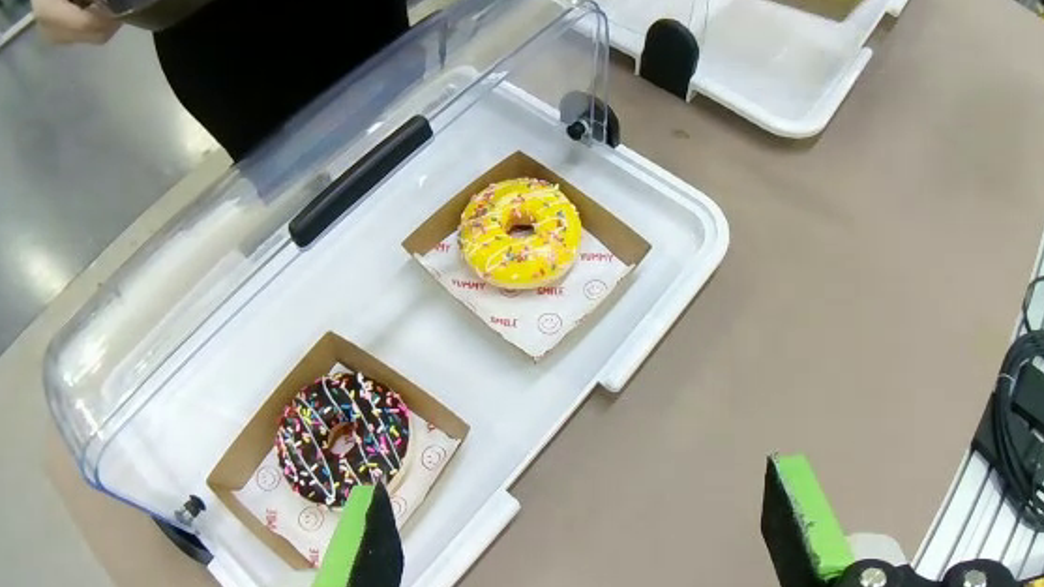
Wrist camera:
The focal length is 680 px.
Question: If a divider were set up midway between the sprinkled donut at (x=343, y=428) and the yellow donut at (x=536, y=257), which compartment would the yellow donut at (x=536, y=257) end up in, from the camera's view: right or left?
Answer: right

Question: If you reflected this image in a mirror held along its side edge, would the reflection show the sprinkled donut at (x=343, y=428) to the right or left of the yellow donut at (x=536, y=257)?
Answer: right

